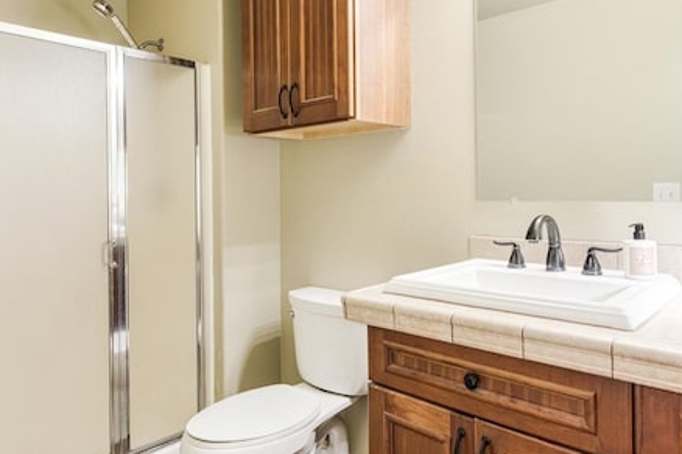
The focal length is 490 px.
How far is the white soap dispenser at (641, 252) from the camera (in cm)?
116.7
